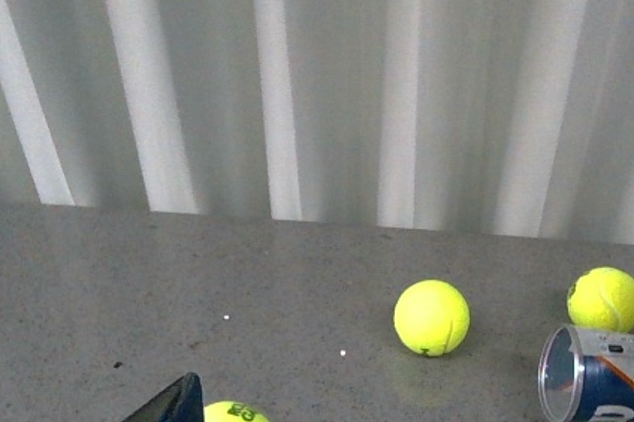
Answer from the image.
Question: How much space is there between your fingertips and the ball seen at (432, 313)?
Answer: Around 15.9 in.

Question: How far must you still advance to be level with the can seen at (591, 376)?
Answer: Around 9.1 in.

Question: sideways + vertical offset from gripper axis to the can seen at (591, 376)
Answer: Right: 5.0 in; down: 7.4 in.

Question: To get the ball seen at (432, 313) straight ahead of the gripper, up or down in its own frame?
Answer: Down.

